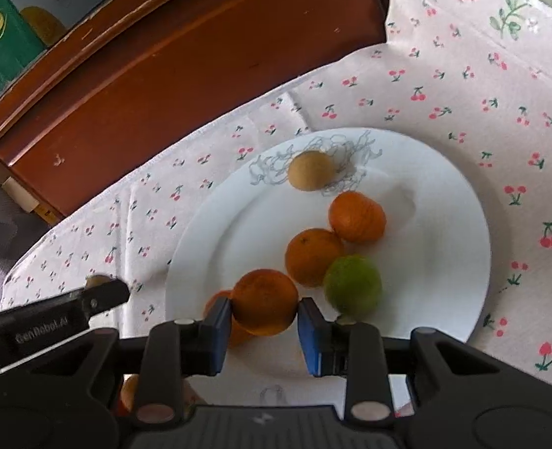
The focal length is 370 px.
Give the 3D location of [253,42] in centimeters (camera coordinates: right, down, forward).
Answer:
(-2.0, -16.7, 30.7)

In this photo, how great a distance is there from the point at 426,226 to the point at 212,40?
0.787ft

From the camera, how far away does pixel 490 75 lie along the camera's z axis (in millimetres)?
213

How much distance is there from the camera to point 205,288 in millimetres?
239

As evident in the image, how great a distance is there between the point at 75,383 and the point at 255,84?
32.8 cm

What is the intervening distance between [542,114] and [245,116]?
26.2cm

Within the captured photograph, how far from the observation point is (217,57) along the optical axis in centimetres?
31.0

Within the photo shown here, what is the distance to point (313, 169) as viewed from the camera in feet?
0.77

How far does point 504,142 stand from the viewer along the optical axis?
0.21m

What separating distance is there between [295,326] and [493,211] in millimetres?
134

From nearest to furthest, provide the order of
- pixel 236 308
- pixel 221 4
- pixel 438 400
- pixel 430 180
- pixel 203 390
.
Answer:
pixel 438 400, pixel 236 308, pixel 203 390, pixel 430 180, pixel 221 4

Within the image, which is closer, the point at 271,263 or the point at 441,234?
the point at 441,234

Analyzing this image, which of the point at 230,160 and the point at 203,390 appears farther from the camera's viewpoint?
the point at 230,160

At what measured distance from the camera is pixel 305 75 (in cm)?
33.6

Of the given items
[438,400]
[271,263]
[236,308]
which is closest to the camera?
[438,400]

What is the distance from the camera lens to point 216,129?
0.35m

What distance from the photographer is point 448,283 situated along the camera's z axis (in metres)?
0.17

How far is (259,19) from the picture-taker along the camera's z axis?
0.29 m

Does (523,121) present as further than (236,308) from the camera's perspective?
Yes

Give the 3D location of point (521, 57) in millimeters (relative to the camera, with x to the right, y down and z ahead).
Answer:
(152, -101, 170)

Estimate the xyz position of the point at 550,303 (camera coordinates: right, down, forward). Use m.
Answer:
(0.139, 0.040, 0.143)

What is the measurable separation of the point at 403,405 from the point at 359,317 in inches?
2.13

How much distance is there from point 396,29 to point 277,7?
112 mm
